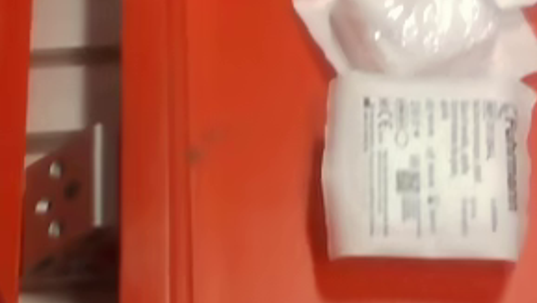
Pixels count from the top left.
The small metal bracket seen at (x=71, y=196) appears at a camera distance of 15.6 inches.
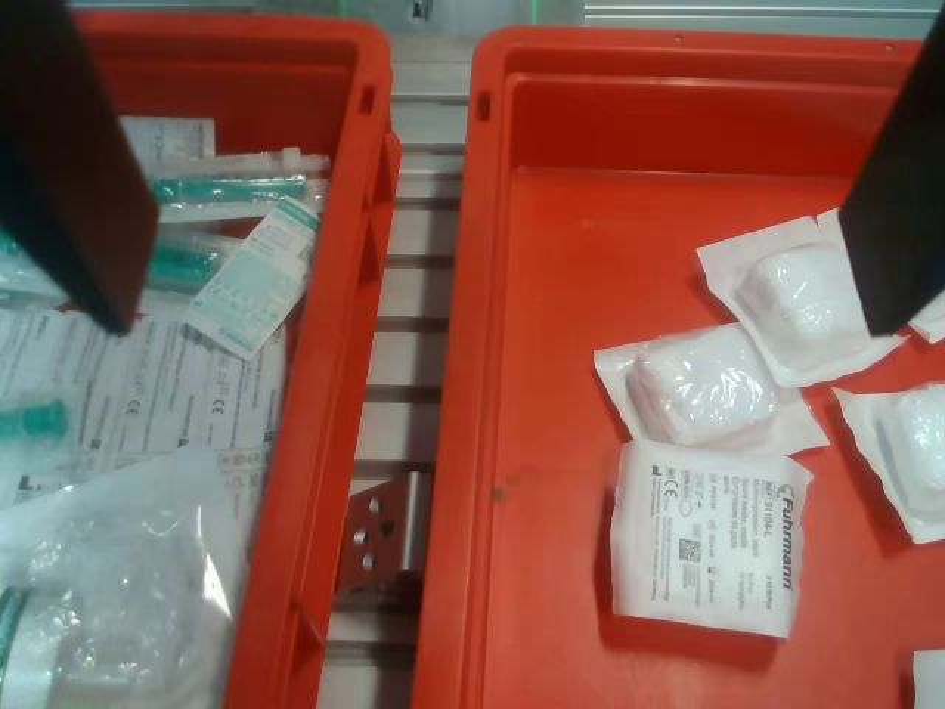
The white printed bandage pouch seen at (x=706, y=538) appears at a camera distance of 13.9 inches.
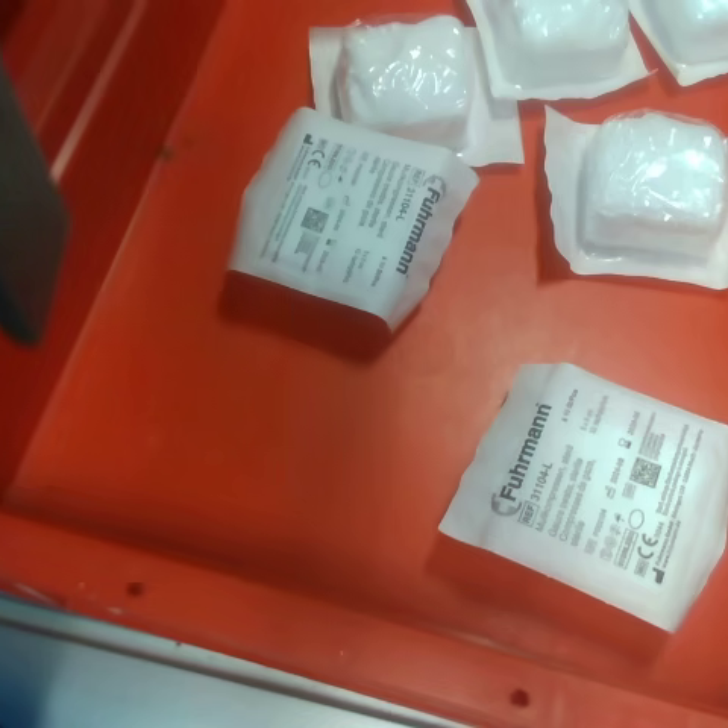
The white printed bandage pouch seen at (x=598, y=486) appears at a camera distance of 11.9 inches.
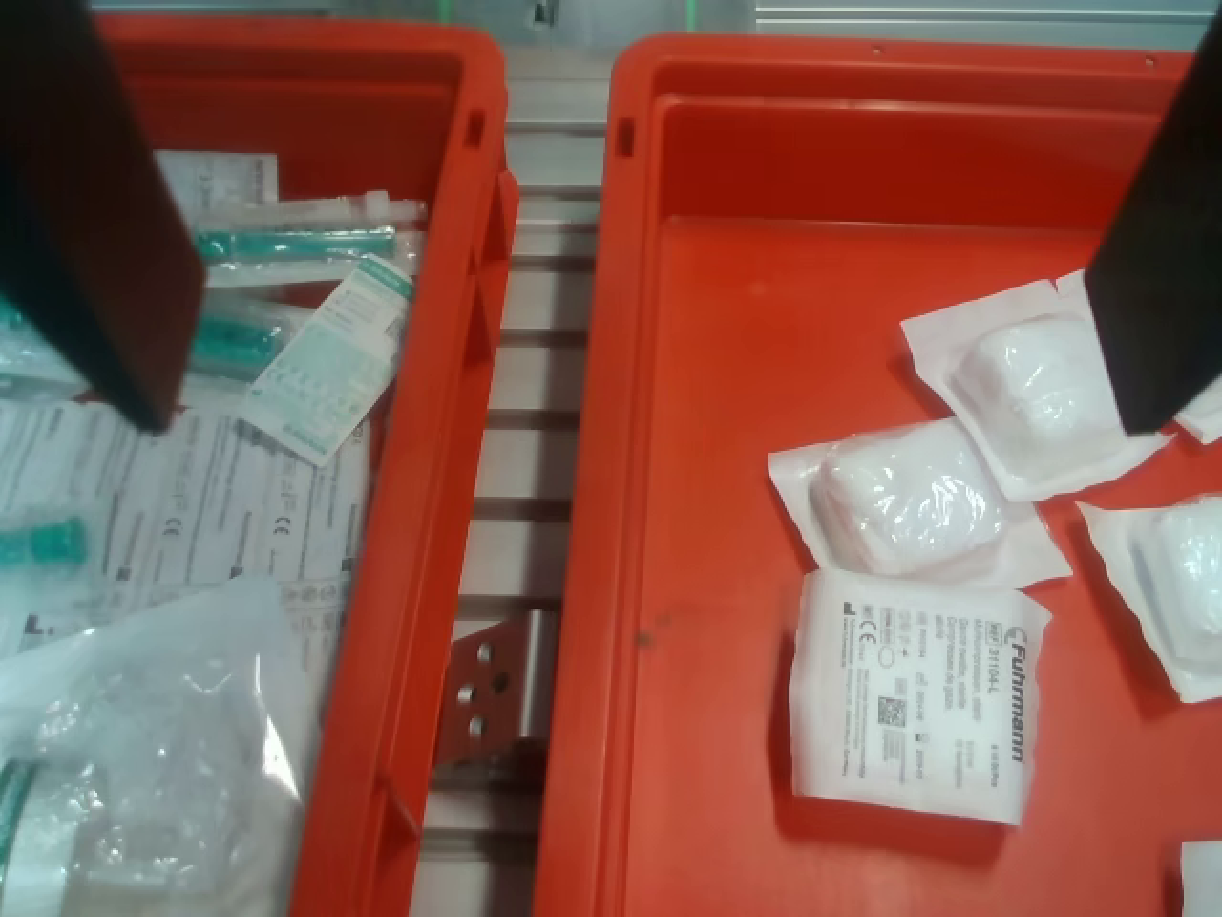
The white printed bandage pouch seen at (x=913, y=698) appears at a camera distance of 13.9 inches.
